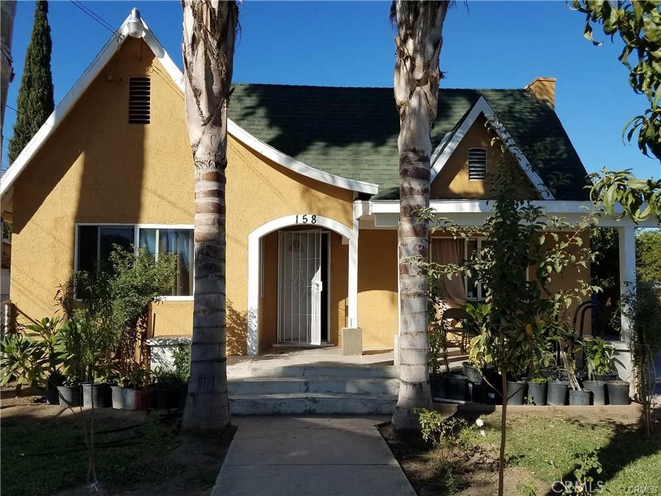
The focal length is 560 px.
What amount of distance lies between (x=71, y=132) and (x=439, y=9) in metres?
7.25

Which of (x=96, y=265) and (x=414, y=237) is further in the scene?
(x=96, y=265)

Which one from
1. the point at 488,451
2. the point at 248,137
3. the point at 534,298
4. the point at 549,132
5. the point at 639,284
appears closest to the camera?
the point at 534,298

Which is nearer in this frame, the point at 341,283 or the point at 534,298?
the point at 534,298

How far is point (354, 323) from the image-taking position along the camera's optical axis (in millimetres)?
10359

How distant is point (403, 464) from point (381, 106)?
9.35 metres

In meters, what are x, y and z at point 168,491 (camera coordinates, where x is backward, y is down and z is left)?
(-5.30, 2.28, 1.52)

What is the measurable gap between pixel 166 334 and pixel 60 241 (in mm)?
2633

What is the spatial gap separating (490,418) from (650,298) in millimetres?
2744

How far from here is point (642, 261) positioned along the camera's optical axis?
55.5 ft

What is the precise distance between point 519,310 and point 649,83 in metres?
1.86

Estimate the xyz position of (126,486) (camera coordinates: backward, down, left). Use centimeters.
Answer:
(-545, 230, 197)

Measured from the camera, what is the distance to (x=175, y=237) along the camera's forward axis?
10.8 meters

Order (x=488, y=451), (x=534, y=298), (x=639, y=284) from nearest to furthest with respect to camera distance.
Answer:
(x=534, y=298) < (x=488, y=451) < (x=639, y=284)

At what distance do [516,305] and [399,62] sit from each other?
3842mm

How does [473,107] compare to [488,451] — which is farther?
[473,107]

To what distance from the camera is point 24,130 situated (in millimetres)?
23750

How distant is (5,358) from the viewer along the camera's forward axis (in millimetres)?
8250

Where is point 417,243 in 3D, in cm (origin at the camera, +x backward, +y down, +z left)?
(-691, -6, -106)

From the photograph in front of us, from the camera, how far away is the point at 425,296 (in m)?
6.89

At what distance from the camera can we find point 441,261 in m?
12.3

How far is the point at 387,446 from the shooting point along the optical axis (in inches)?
258

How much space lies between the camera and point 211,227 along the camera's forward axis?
689cm
